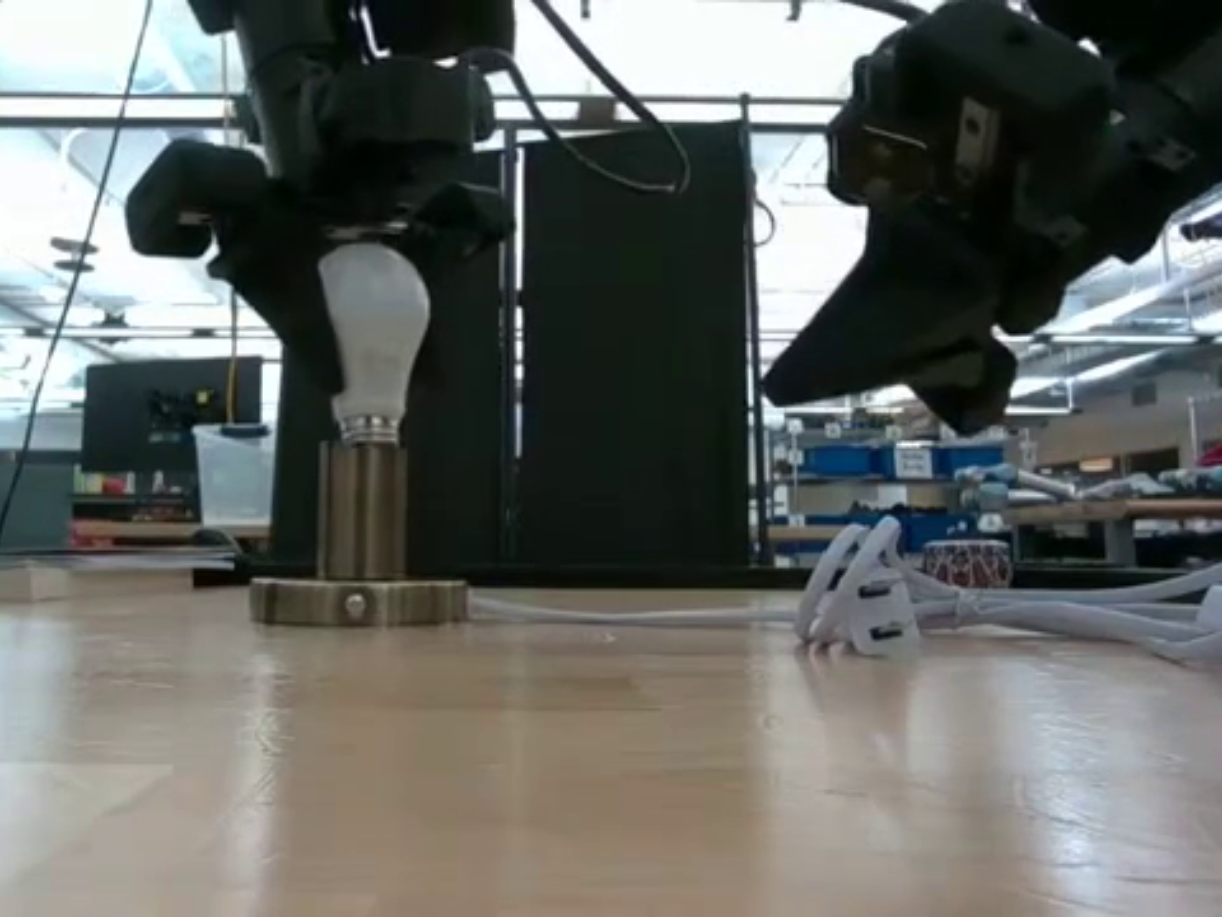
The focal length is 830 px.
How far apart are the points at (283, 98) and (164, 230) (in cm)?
9.0
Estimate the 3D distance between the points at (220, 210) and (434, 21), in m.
0.141
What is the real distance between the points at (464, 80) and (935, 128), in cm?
18.4
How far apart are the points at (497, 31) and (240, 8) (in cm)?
12.1
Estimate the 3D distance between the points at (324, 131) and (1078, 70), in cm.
26.9
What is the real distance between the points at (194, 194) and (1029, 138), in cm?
28.1
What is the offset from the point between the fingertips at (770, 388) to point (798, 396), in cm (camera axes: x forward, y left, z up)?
-0.3, -0.9, -0.3
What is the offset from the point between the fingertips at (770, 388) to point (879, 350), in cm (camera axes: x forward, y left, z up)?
-2.3, -3.0, 1.1
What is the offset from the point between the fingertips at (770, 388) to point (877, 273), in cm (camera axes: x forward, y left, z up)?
-1.3, -3.4, 4.0
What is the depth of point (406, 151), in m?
0.372
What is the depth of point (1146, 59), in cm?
28.4
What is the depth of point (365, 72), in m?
0.337
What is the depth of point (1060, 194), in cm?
23.6
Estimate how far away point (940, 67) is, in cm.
23.6
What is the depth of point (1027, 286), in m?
0.305
